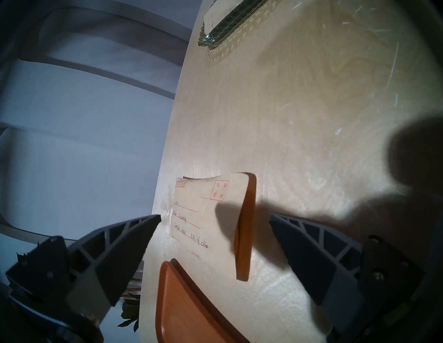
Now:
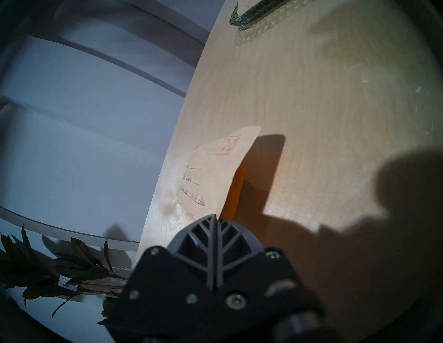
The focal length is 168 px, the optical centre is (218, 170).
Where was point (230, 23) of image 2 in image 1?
[199, 43]
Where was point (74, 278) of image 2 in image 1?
hidden
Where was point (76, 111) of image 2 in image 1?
[74, 127]
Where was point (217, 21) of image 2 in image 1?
[193, 32]
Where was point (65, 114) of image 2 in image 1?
[64, 132]
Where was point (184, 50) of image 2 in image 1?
[171, 52]
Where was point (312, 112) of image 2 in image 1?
[252, 148]
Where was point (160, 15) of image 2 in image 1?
[143, 21]
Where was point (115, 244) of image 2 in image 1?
hidden
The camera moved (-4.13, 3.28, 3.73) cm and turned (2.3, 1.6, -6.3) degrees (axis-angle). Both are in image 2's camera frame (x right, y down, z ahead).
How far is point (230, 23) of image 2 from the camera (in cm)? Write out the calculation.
Same point in image 1: (199, 43)
Lens distortion: too large to triangulate
Estimated depth ≈ 26.5 cm
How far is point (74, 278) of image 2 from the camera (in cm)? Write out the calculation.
Same point in image 1: hidden, so can't triangulate
Estimated depth ≈ 82.4 cm
